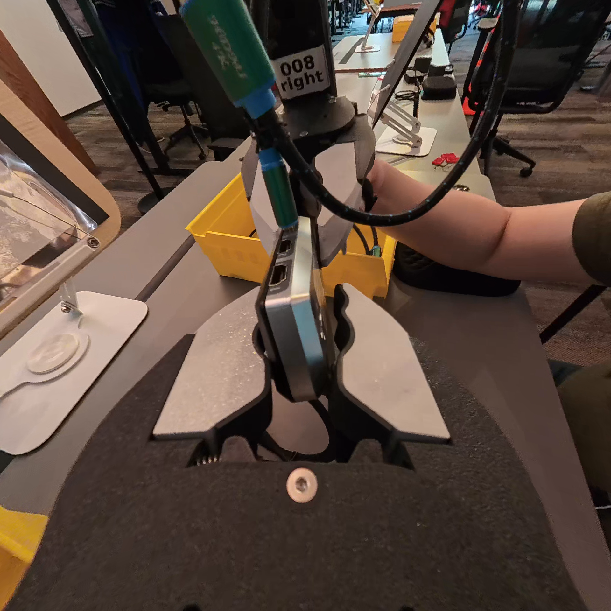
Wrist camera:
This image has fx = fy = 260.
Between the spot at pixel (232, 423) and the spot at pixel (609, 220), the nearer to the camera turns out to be the spot at pixel (232, 423).
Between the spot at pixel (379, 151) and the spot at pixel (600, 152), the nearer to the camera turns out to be the spot at pixel (379, 151).
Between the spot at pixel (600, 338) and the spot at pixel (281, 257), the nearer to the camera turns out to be the spot at pixel (281, 257).
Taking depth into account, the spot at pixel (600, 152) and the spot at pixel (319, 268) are 322.8 cm apart.
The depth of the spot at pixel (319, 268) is 13.8 cm.
